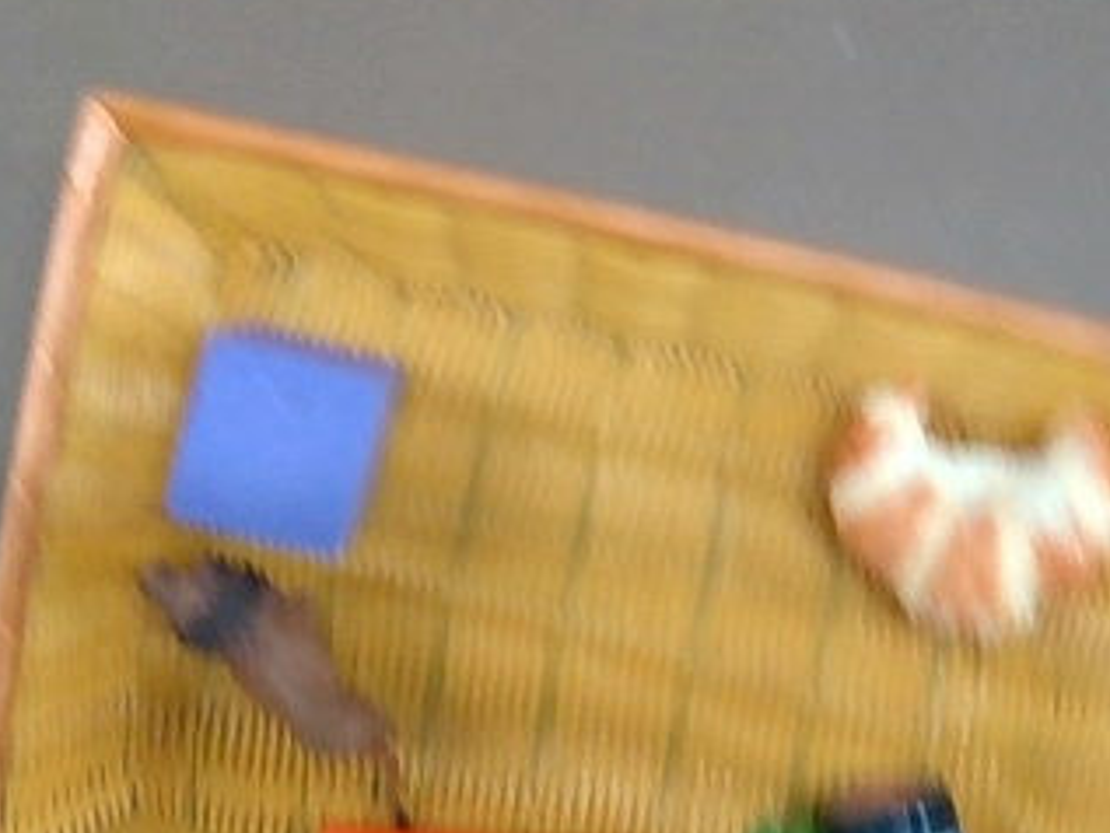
Shifting my gaze from the croissant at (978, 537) to the purple block at (278, 453) in this shot, do my eyes move left or right?
1. right
2. left
2. left

If you reflected this image in a mirror held along its bottom edge, would the reflection show the purple block at (278, 453) to the right or left of the croissant?
1. right
2. left
2. left

